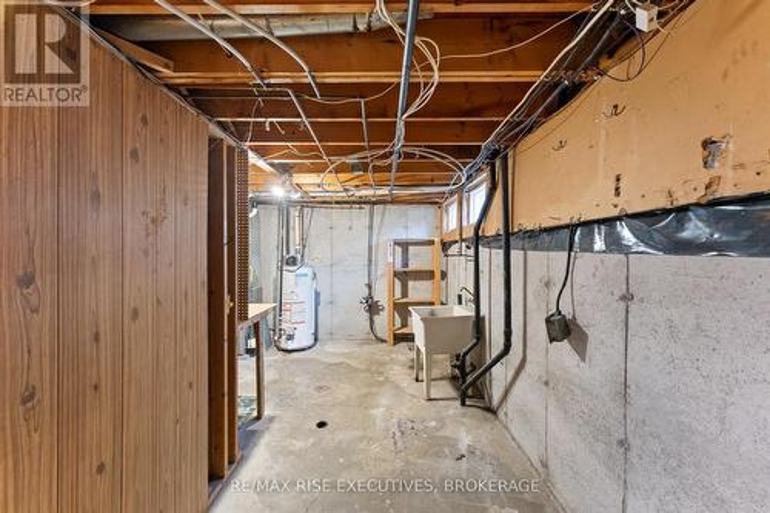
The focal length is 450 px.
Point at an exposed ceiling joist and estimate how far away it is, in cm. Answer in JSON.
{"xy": [344, 76], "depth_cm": 215.2}
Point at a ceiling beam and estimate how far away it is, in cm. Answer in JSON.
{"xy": [381, 50], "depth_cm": 211.9}
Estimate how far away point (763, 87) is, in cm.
144.6
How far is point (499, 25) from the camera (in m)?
2.110
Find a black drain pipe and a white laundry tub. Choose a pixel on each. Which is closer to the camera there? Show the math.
Black drain pipe: pixel (504, 284), depth ≈ 329.1 cm
White laundry tub: pixel (439, 335), depth ≈ 402.7 cm
Comparison: 329.1 < 402.7
Answer: black drain pipe
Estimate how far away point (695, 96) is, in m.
1.665
